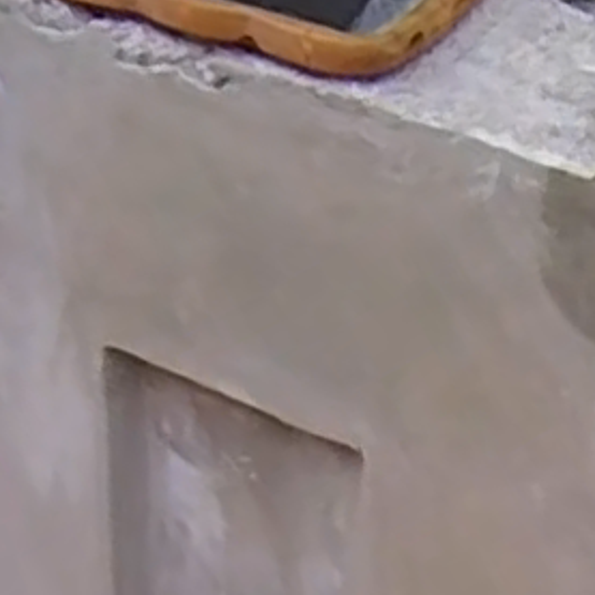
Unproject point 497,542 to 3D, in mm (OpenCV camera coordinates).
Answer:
(59, 73, 356)

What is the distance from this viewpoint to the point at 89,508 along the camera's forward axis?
458mm

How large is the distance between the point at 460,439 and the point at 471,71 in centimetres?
10.2

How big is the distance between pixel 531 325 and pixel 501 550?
0.262 feet

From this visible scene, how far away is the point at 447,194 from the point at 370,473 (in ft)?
0.334

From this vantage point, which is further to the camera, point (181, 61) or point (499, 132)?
point (181, 61)

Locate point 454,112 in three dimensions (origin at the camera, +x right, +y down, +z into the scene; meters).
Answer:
(0.039, -0.046, 0.309)

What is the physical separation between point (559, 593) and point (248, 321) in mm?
124

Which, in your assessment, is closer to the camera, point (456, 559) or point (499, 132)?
point (499, 132)

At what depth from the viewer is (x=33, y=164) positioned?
391mm

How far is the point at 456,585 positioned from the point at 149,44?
0.602 ft

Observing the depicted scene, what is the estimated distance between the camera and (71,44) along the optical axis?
0.357m

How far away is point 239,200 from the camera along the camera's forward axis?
13.78 inches

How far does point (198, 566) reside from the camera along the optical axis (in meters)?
0.466

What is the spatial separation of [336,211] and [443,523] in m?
0.102

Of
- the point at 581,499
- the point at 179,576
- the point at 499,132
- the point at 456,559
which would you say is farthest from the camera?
the point at 179,576

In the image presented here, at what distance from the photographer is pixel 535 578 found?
0.355 m

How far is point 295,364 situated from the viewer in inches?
14.45

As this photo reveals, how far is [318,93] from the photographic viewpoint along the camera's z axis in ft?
1.054

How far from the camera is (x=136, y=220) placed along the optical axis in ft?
1.237

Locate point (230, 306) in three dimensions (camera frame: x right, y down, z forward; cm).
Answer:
(-2.0, 0.3, 37.1)

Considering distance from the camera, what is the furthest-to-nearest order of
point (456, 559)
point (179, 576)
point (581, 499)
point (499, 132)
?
1. point (179, 576)
2. point (456, 559)
3. point (581, 499)
4. point (499, 132)

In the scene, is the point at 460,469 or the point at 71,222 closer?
the point at 460,469
